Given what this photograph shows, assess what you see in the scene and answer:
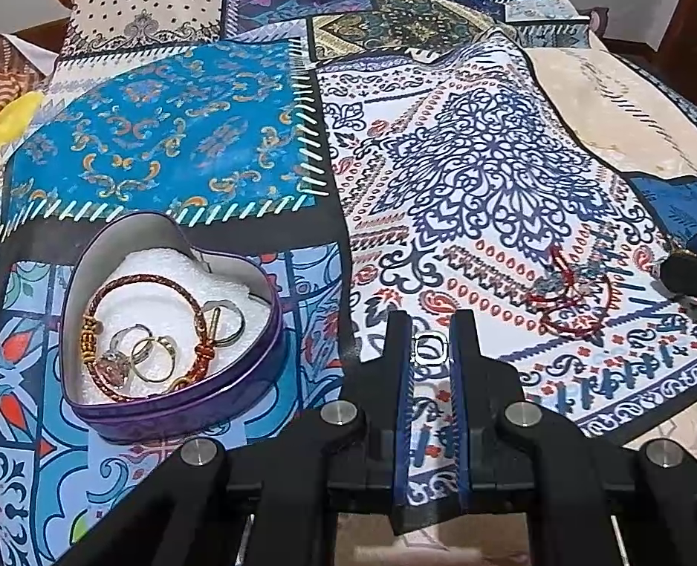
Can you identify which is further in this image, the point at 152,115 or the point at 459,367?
the point at 152,115

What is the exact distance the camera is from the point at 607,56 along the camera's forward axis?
0.38 m

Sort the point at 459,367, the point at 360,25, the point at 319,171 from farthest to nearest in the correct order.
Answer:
the point at 360,25 → the point at 319,171 → the point at 459,367

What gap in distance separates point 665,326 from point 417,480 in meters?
0.12

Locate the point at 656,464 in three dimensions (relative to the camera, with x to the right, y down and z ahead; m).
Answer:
(0.049, 0.033, 0.060)

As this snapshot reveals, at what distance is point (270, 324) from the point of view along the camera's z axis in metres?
0.17

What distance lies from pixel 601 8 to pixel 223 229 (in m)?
1.77

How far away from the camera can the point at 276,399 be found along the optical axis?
0.19 m

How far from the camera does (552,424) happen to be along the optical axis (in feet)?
0.25

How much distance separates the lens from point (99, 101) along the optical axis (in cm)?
27.8

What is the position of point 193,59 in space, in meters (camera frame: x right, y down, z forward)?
(-0.146, -0.189, 0.355)

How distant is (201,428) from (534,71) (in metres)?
0.32

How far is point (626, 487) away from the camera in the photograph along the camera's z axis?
6.2 cm

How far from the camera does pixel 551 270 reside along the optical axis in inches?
7.29

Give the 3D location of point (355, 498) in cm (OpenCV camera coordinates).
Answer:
(0.0, 3.8, 7.4)

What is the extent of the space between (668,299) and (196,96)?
0.33 metres

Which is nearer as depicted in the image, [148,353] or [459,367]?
[459,367]

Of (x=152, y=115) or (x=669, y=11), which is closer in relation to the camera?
(x=152, y=115)

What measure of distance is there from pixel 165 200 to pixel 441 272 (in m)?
0.17

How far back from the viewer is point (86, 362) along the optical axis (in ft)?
0.56

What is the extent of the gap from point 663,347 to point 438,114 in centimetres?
19.2

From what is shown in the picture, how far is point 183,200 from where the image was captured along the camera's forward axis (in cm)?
25.5

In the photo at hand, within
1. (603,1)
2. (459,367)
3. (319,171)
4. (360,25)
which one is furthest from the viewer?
(603,1)
